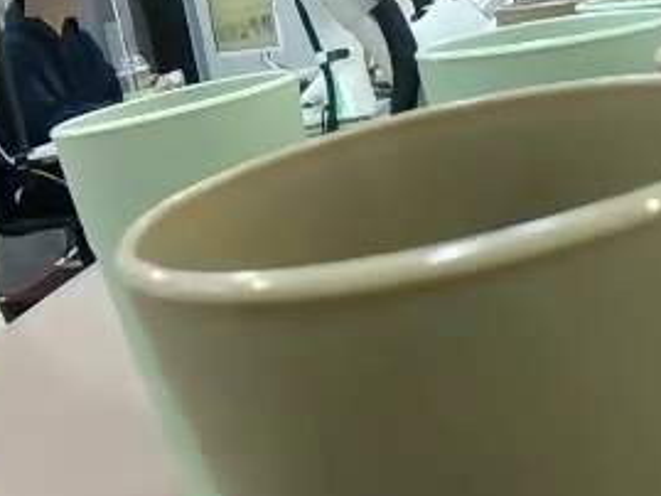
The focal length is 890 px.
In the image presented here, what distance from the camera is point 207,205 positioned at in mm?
117

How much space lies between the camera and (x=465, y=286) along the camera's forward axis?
0.065 metres

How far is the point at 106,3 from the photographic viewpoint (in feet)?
19.402

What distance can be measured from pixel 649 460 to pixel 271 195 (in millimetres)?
69

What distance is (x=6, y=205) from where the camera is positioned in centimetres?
320.5

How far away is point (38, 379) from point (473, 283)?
0.522 meters

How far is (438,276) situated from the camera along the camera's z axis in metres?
0.065

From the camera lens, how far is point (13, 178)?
10.457 ft

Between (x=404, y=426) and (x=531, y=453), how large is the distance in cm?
1.1

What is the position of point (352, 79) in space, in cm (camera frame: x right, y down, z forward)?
(5.5, -46.1, 238.1)

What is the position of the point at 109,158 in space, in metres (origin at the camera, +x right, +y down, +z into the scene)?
(-0.070, -0.028, 0.271)

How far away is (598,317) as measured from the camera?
2.59 inches

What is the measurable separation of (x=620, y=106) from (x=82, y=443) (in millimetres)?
380

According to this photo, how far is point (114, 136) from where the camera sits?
0.879ft

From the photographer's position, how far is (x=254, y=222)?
12.2 centimetres

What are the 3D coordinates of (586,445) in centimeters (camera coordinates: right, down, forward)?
(2.1, 1.7, 7.0)
